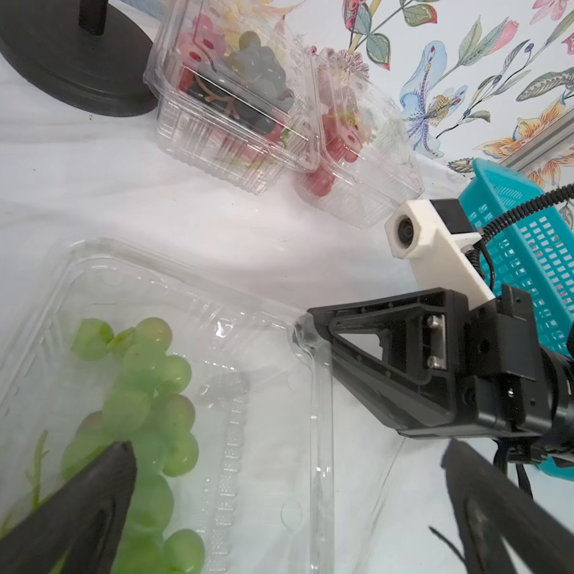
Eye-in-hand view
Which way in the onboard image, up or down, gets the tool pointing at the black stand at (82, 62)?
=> up
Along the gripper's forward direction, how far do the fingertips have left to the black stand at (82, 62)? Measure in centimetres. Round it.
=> 20cm
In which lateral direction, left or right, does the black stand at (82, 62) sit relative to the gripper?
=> left
